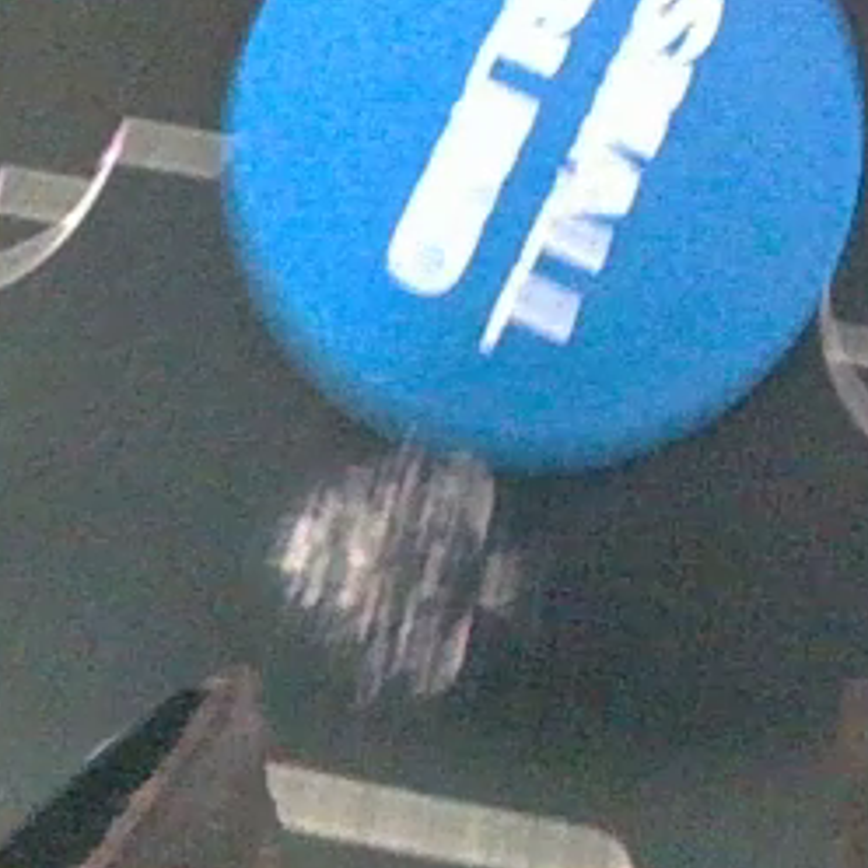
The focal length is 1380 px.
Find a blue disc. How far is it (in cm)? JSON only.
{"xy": [547, 103], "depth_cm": 10.5}
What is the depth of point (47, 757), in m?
0.11
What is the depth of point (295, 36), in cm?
10.6
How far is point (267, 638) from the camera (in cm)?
11.0
